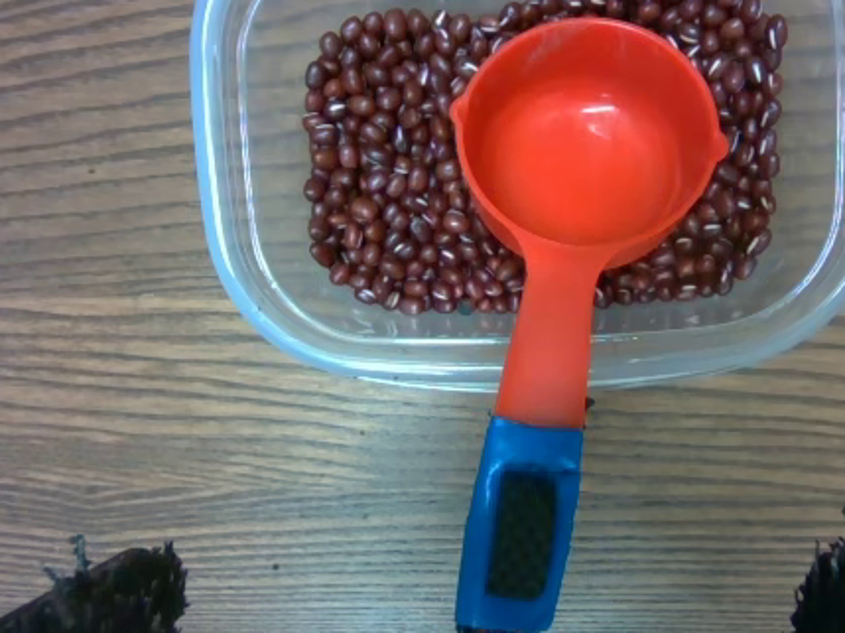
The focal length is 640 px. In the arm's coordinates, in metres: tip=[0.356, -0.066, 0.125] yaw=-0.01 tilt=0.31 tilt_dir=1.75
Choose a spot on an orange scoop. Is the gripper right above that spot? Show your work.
Orange scoop: at (589, 139)
Going straight down, the gripper lands at: (507, 492)
Gap right in the image ≈ 0.019 m
Gap up in the image ≈ 0.082 m
Image right, in the arm's axes = (cos(yaw), sin(yaw)) = (cos(-0.01), sin(-0.01)) = (1.000, -0.010)
Image up, in the arm's axes = (-sin(yaw), cos(yaw)) = (0.010, 1.000)
Move = gap right × image right + gap up × image up = 0.019 × (1.000, -0.010) + 0.082 × (0.010, 1.000) = (0.020, 0.082) m
Target = tip + move = (0.356, -0.066) + (0.020, 0.082) = (0.376, 0.016) m
Distance to move = √(0.020² + 0.082²) = 0.084 m
Lined up (within 0.02 m)? 0.084 ≥ 0.02, so no
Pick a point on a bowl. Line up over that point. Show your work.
Bowl: at (660, 342)
Going straight down, the gripper lands at: (507, 492)
Gap right in the image ≈ 0.035 m
Gap up in the image ≈ 0.030 m
Image right, in the arm's axes = (cos(yaw), sin(yaw)) = (cos(-0.01), sin(-0.01)) = (1.000, -0.010)
Image up, in the arm's axes = (-sin(yaw), cos(yaw)) = (0.010, 1.000)
Move = gap right × image right + gap up × image up = 0.035 × (1.000, -0.010) + 0.030 × (0.010, 1.000) = (0.035, 0.030) m
Target = tip + move = (0.356, -0.066) + (0.035, 0.030) = (0.391, -0.036) m
Distance to move = √(0.035² + 0.030²) = 0.046 m
Lined up before moving (within 0.02 m)? 0.046 ≥ 0.02, so no
